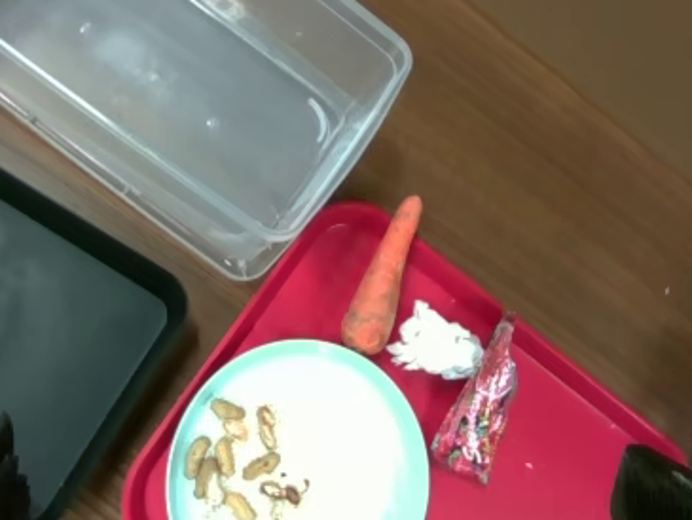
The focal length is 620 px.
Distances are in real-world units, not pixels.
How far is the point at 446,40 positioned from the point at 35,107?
375 mm

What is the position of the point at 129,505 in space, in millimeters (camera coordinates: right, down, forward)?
(-137, 155, 381)

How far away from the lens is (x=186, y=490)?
1.316 ft

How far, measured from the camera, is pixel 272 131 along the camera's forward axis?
0.50 m

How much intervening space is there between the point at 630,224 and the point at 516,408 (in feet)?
0.77

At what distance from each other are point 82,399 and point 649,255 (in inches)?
20.68

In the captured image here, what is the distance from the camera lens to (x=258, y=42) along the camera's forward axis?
1.687 feet

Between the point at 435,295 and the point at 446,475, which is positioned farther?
the point at 435,295

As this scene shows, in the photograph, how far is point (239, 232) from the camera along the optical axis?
0.40 metres

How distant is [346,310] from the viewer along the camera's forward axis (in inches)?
18.95

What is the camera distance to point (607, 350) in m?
0.56

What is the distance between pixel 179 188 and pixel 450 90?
30.6 cm

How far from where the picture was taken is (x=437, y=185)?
546 mm

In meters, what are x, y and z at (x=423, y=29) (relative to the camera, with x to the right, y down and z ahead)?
(0.074, -0.220, 0.589)

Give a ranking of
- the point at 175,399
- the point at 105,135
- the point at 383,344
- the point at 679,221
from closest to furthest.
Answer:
1. the point at 105,135
2. the point at 175,399
3. the point at 383,344
4. the point at 679,221

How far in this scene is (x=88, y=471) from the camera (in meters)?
0.37

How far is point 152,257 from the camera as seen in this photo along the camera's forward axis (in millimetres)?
441

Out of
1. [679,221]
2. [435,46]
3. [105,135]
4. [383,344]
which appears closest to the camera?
[105,135]

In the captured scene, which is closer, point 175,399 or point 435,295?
point 175,399

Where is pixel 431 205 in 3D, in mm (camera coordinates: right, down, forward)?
(73, -47, 539)

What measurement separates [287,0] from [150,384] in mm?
297

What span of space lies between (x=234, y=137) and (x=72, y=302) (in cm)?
17.7

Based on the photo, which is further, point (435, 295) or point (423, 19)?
point (423, 19)
